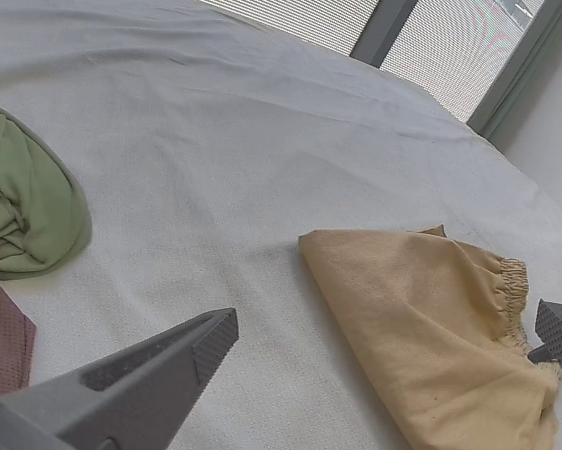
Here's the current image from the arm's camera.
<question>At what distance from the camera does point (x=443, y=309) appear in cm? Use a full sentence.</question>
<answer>As far as I can tell, point (x=443, y=309) is 25.8 centimeters from the camera.</answer>
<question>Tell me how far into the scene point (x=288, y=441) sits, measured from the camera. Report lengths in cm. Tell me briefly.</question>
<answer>Point (x=288, y=441) is at a depth of 18.6 centimeters.</answer>
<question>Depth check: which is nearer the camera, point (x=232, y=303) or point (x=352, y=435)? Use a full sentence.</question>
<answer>Of point (x=352, y=435) and point (x=232, y=303), the one nearer the lens is point (x=352, y=435).</answer>
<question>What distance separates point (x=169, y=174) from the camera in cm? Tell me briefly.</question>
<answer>Point (x=169, y=174) lies at roughly 30.9 centimeters from the camera.</answer>
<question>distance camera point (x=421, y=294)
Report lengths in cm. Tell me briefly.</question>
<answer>Point (x=421, y=294) has a depth from the camera of 25.4 centimeters.</answer>
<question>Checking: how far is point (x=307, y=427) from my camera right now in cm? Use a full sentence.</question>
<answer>In this image, the depth of point (x=307, y=427) is roughly 19.5 centimeters.</answer>
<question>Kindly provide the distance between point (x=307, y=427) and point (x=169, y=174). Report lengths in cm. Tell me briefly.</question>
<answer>Between point (x=307, y=427) and point (x=169, y=174), the distance is 23.9 centimeters.</answer>
